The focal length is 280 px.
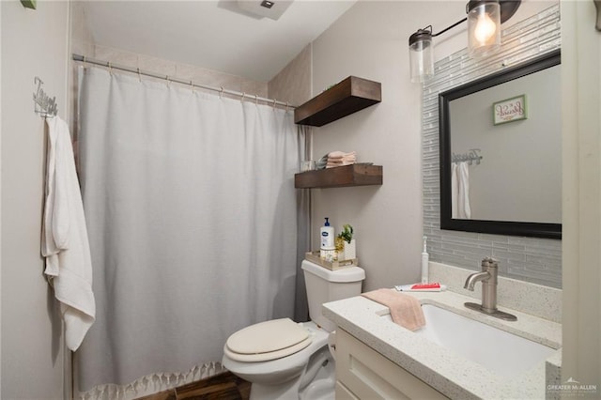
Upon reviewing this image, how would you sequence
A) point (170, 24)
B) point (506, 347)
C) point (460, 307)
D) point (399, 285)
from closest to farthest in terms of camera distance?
point (506, 347), point (460, 307), point (399, 285), point (170, 24)

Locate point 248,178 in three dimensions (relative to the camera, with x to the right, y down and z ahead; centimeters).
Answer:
(-36, -15, 190)

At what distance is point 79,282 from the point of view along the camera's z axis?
1086 mm

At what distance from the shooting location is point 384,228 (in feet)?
4.83

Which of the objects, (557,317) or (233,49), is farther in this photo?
(233,49)

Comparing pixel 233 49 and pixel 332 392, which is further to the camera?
pixel 233 49

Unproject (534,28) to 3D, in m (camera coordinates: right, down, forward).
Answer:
(0.76, -0.56, 0.90)

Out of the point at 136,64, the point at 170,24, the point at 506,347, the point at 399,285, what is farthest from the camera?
the point at 136,64

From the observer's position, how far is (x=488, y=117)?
1.02m

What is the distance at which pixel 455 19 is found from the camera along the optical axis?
1131mm

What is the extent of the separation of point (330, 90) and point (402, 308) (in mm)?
1205

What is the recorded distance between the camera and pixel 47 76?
1037 millimetres

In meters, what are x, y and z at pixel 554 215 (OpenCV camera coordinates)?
(0.78, 0.05, 0.85)

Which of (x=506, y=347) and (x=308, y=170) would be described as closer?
(x=506, y=347)

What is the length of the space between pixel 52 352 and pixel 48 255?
17.0 inches

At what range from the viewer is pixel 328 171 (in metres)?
1.61

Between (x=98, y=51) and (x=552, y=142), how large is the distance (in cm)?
284

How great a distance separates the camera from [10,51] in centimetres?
75

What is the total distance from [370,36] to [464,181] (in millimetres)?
1005

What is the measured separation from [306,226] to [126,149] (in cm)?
128

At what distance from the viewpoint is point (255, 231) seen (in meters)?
1.93

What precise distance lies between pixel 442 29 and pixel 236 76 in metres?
1.96

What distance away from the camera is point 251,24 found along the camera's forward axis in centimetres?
186
